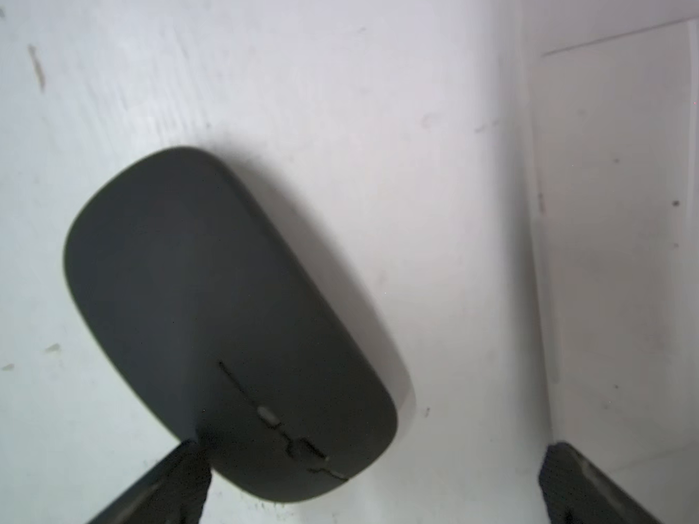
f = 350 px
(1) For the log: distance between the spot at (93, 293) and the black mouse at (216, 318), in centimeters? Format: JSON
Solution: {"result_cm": 3}
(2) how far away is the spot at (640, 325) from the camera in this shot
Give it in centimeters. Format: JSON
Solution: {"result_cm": 12}
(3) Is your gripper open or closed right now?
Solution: Open
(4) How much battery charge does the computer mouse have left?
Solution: I can't tell the mouse's battery charge from this photo.
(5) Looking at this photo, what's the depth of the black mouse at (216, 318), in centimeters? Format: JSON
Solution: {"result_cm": 9}
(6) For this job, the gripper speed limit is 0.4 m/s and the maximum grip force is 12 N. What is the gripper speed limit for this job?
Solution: 0.4 m/s
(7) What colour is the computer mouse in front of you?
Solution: Dark grey, almost black
